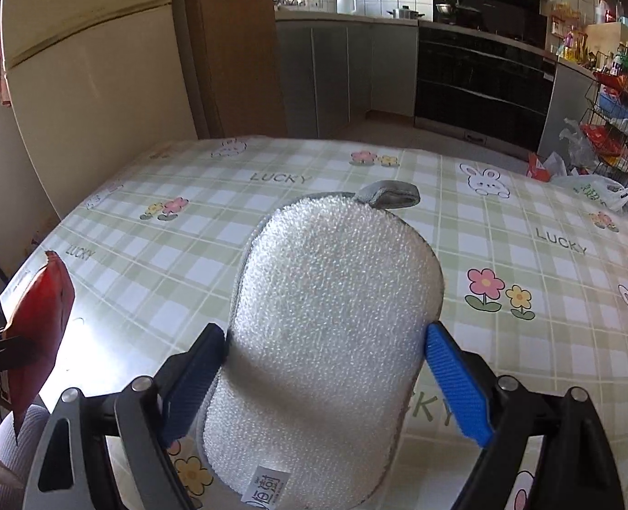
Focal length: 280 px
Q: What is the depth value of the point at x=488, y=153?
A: 148.5 centimeters.
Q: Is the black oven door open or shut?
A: The oven door is shut.
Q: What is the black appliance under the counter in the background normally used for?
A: Baking or roasting food
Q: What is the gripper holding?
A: A white, textured scrubbing pad with a grey loop
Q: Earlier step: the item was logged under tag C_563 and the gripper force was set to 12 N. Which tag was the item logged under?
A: The item was logged under tag C_563.
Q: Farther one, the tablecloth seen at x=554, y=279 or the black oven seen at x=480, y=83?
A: The black oven.
